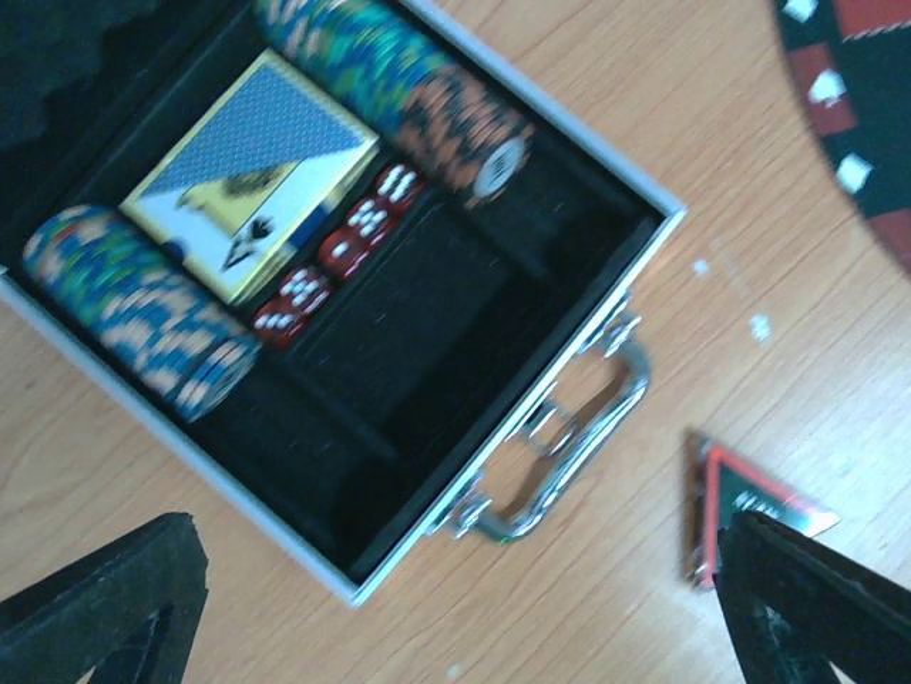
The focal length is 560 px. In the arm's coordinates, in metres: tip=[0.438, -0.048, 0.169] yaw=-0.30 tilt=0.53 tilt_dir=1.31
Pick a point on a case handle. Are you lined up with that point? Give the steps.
Case handle: at (580, 442)
Where the gripper would land: (466, 463)
Offset right in the image ~ 0.050 m
Offset up in the image ~ 0.005 m
Image right, in the arm's axes = (cos(yaw), sin(yaw)) = (cos(-0.30), sin(-0.30)) = (0.955, -0.296)
Image up, in the arm's axes = (-sin(yaw), cos(yaw)) = (0.296, 0.955)
Move = offset right * image right + offset up * image up = 0.050 * (0.955, -0.296) + 0.005 * (0.296, 0.955) = (0.049, -0.010) m
Goal = tip + move = (0.438, -0.048) + (0.049, -0.010) = (0.487, -0.058) m
Length of the move = sqrt(0.049**2 + (-0.010)**2) = 0.050 m
Lined up (within 0.02 m)? 0.050 >= 0.02, so no
